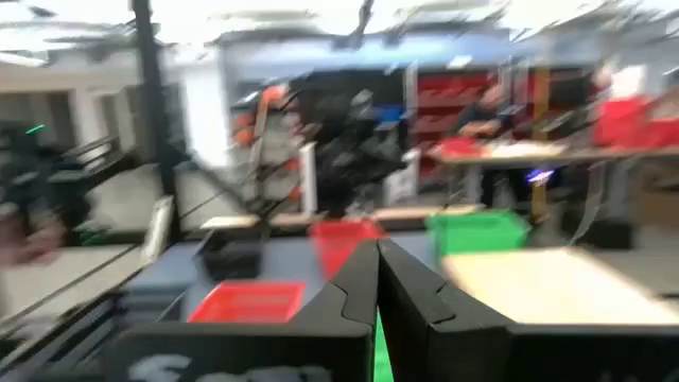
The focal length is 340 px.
* **3D distance between the spot at (262, 148) and the spot at (255, 84):** 1.42 m
* **depth reading for the spot at (335, 62):** 3.77 m
* **the spot at (262, 148) range from camera:** 2.70 m
* **the spot at (427, 352) vs the spot at (422, 228) nearer camera:** the spot at (427, 352)
* **the spot at (445, 88) to the spot at (422, 228) dist:** 3.31 m
* **estimated 3D distance, the spot at (427, 352) to the spot at (421, 35):** 4.13 m
